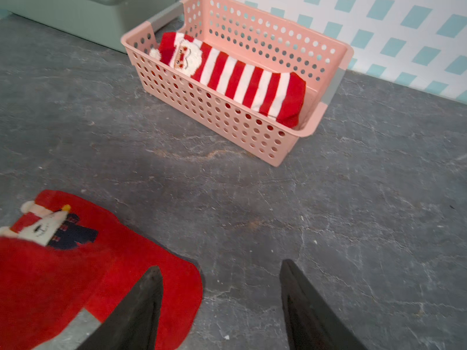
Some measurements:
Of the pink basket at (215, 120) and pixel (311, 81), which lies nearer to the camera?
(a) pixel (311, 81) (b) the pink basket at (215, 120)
b
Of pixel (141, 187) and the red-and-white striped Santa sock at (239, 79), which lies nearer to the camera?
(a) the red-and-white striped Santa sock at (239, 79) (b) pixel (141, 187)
b
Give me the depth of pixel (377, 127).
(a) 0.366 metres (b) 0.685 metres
a
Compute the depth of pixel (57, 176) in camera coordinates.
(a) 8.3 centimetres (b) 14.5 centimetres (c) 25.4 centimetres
c
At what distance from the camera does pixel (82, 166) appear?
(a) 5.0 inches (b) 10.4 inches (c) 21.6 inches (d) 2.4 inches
b
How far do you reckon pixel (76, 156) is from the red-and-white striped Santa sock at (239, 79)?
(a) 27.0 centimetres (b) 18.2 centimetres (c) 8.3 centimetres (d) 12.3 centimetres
a
